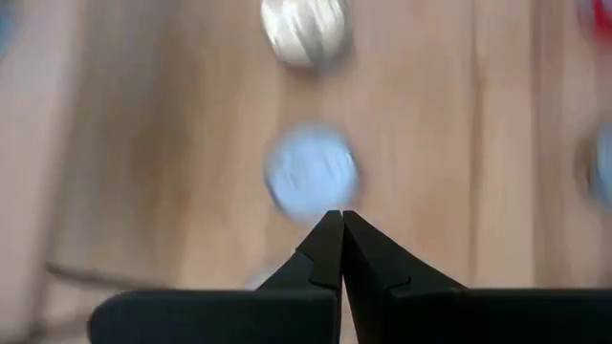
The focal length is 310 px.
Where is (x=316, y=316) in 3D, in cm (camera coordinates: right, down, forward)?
(0.1, 1.6, 3.5)

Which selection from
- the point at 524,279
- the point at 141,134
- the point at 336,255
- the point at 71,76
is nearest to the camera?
the point at 336,255

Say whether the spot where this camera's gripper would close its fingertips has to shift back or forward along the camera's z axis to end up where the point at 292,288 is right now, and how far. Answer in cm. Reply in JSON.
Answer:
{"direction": "back", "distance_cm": 5.2}

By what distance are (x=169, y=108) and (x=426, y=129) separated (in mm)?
288

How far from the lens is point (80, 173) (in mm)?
387

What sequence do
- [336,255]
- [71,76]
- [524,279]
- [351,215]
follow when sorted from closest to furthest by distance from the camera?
[336,255], [351,215], [524,279], [71,76]

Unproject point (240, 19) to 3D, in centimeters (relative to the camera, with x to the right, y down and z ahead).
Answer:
(-7.9, -18.1, 35.8)

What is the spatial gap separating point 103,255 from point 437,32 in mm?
437

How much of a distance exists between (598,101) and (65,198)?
1.873 ft

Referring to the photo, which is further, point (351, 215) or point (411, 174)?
point (411, 174)

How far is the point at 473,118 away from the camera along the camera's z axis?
0.277 meters

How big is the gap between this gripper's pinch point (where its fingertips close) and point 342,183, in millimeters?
161

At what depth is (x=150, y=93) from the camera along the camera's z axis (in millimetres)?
377

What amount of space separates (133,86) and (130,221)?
0.551ft

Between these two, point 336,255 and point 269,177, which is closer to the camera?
point 336,255

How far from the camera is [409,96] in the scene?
29.5cm

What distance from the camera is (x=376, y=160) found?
0.294 metres

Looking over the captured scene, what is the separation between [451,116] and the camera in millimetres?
282

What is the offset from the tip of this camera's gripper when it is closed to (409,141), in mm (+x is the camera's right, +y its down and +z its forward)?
(85, -50, 179)

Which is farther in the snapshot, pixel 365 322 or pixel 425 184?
pixel 425 184

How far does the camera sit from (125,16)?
40.6 centimetres

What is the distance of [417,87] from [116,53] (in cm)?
37.9

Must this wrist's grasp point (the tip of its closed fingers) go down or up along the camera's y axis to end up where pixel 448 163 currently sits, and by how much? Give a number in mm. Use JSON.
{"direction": "up", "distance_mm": 29}

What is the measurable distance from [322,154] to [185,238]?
0.181 metres

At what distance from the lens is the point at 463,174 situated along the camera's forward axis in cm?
27.2

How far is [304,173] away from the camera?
0.918ft

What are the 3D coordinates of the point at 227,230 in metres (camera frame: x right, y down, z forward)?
(-0.085, 0.058, 0.324)
